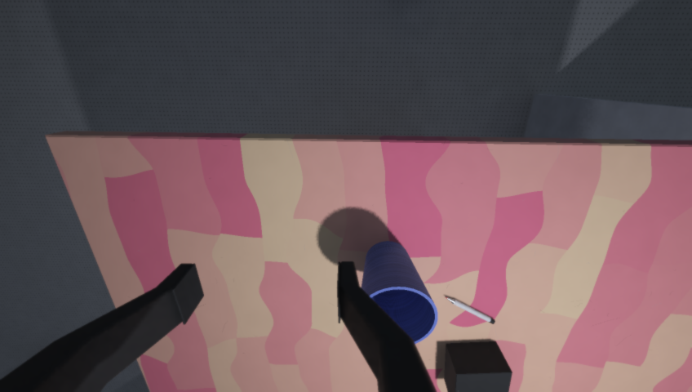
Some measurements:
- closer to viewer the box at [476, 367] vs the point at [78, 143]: the point at [78, 143]
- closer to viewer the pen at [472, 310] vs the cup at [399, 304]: the cup
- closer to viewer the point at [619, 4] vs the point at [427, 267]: the point at [427, 267]
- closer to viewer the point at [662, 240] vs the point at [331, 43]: the point at [662, 240]
